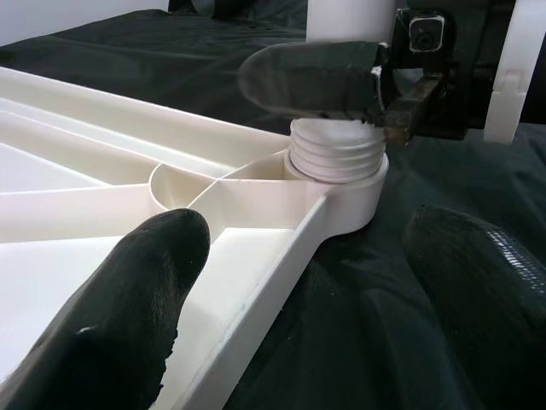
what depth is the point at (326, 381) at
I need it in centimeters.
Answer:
14.0 centimetres.
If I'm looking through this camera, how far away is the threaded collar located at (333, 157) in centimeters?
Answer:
17.3 centimetres.
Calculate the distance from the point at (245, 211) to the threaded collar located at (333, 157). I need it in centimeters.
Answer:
5.8 centimetres.
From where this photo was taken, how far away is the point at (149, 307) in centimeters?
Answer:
6.4 centimetres.
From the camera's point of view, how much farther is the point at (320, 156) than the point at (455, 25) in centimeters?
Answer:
5.7 centimetres.
